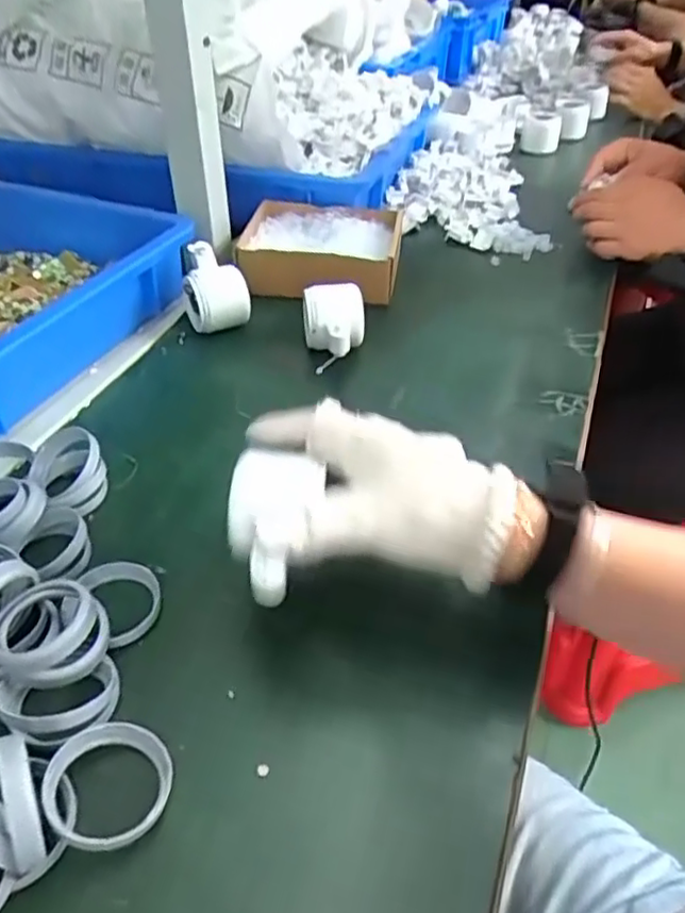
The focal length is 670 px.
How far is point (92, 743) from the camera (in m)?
0.328
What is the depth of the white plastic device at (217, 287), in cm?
67.3
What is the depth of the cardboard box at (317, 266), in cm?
76.2
